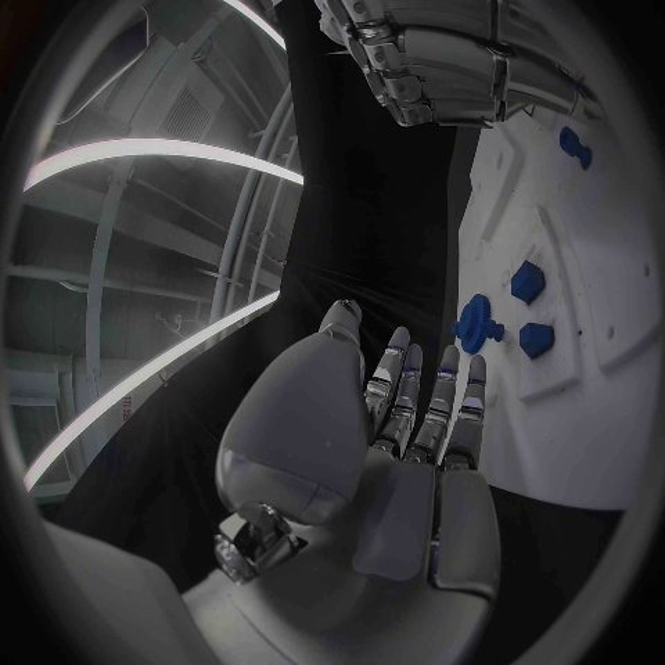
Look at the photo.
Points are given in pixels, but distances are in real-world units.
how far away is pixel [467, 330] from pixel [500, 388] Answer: Approx. 71 mm.
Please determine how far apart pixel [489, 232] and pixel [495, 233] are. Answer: Approx. 7 mm.
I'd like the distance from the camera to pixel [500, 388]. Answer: Approx. 118 mm.
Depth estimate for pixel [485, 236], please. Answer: Approx. 176 mm.
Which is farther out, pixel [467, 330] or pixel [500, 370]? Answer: Pixel [467, 330].
